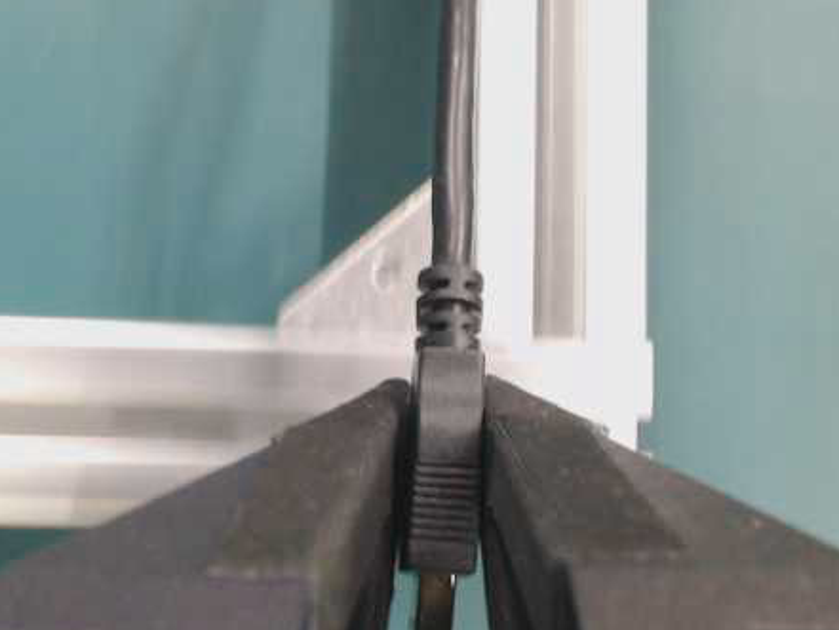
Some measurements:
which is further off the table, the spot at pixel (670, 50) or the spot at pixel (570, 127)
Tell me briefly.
It's the spot at pixel (570, 127).
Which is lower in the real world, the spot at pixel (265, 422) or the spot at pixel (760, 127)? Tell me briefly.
It's the spot at pixel (760, 127).
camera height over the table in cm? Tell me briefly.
It's 21.4 centimetres up.
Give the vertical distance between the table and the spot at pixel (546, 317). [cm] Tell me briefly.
Its height is 2.6 centimetres.
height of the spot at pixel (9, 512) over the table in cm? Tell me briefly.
Its height is 2.6 centimetres.
